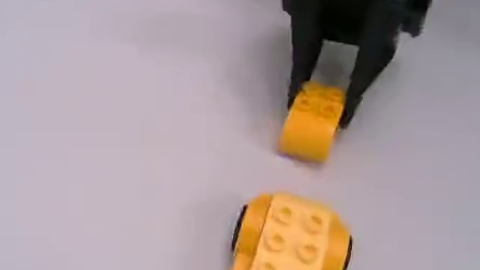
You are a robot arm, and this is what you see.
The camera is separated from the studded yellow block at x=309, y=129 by 0.27 m.
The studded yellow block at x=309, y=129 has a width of 0.03 m.
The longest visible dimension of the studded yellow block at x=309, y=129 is 0.05 m.
